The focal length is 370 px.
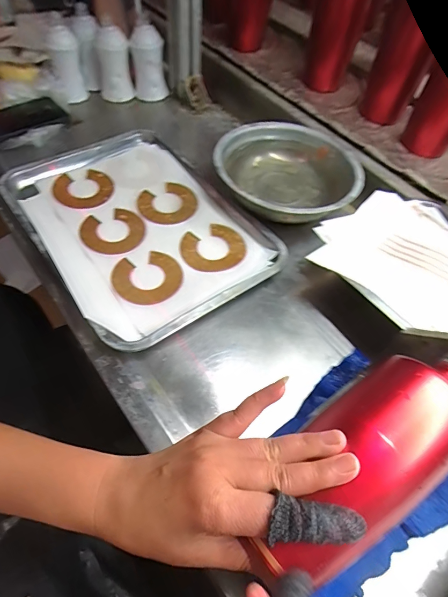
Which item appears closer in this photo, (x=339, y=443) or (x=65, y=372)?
(x=339, y=443)

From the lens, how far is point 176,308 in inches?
16.28

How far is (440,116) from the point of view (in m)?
0.583

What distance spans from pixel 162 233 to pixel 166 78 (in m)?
0.361

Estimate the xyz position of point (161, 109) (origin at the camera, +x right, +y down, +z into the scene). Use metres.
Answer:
(-0.119, -0.348, 0.711)

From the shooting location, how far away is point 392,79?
62.5 cm

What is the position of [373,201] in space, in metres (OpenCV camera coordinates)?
(0.184, -0.118, 0.478)

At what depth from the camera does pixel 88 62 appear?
655mm

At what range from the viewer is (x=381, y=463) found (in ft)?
0.791

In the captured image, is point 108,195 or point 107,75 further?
point 107,75

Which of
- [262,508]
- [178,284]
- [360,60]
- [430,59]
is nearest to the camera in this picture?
[262,508]

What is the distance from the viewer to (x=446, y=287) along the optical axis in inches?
17.22

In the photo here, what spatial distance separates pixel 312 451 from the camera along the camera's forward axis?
0.229 metres

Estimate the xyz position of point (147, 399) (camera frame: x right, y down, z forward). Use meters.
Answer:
(-0.077, 0.101, 0.355)

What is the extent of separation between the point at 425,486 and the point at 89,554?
0.981ft

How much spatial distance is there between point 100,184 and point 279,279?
0.966ft

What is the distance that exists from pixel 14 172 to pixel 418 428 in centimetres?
58.2

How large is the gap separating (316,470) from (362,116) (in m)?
0.640

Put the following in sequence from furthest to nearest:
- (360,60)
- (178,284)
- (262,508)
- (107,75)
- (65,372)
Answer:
(65,372) > (360,60) > (107,75) > (178,284) > (262,508)

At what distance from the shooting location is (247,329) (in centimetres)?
42.0

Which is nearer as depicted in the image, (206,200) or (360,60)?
(206,200)

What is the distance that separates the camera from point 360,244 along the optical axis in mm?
452

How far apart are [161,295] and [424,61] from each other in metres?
0.542
